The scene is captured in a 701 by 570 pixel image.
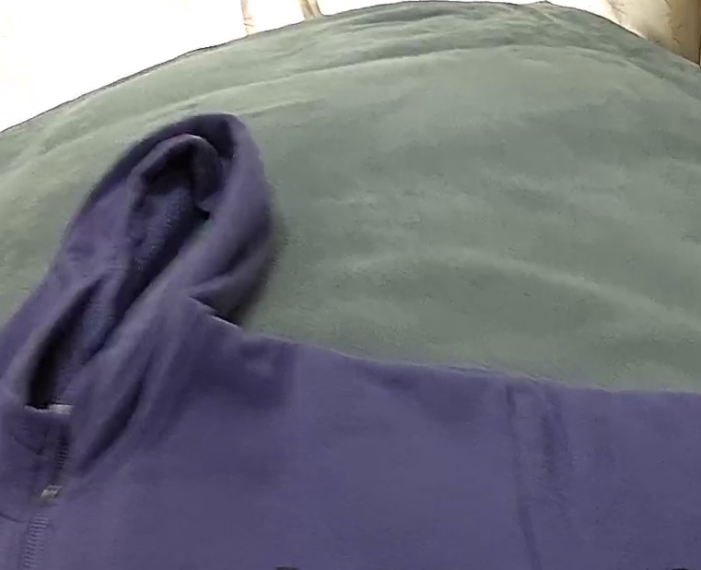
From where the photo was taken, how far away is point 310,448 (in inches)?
9.20

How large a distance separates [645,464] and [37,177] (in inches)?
28.76

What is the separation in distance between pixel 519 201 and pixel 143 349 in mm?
255

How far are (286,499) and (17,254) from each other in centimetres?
43.0

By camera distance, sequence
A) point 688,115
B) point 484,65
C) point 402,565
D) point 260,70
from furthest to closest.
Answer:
point 260,70
point 484,65
point 688,115
point 402,565

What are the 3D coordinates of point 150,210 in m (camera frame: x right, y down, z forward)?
(-0.141, -0.058, 0.382)

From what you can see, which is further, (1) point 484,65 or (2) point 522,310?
(1) point 484,65

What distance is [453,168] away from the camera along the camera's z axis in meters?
0.426

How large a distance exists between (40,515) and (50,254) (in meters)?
0.293

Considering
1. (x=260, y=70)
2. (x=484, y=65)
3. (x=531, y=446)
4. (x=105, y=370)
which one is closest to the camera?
(x=531, y=446)

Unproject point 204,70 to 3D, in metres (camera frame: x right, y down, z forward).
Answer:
(-0.245, -0.354, 0.858)

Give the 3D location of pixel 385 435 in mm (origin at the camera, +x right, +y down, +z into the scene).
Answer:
(14, 63, 231)

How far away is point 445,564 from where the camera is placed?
0.176 m

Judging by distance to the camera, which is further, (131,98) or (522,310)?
(131,98)

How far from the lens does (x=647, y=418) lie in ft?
0.696

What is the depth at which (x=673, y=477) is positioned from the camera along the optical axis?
0.604ft

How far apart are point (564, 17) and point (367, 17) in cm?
33.5

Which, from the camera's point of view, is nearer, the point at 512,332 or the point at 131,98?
the point at 512,332

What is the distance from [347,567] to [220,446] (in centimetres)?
8.7

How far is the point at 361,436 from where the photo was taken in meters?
0.233

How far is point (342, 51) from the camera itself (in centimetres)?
78.2

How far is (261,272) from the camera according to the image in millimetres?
356

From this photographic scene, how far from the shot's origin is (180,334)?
0.268 m
